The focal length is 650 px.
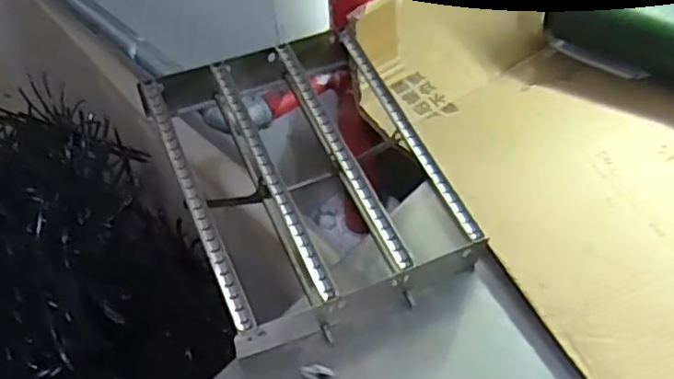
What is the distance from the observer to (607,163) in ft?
2.326

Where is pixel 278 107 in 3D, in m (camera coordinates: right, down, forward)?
(-0.068, -0.096, 0.759)

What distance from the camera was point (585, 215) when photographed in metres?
0.663

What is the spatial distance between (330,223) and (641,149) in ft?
1.572

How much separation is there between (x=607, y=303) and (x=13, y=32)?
5.069 ft

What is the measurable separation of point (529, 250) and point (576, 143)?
17.1 cm

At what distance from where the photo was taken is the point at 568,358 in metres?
0.559

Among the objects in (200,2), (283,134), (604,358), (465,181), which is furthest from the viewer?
(200,2)

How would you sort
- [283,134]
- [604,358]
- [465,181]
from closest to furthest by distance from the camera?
[604,358]
[465,181]
[283,134]

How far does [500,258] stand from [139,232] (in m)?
0.598

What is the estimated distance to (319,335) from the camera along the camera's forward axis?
0.606 meters

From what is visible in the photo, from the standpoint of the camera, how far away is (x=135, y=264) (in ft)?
3.257

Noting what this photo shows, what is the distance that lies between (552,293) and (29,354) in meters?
0.618

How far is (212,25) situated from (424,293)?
63.0 cm

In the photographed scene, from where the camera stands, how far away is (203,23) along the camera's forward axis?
1058 mm

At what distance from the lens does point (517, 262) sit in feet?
2.063

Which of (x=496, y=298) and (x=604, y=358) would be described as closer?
(x=604, y=358)

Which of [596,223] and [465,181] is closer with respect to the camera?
[596,223]

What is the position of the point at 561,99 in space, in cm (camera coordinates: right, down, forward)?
(27.5, -11.0, 79.8)

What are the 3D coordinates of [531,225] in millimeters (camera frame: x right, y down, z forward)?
(198, 37, 661)

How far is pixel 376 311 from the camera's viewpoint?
61.9cm

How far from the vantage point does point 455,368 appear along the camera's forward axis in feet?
1.938

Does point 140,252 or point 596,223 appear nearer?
point 596,223
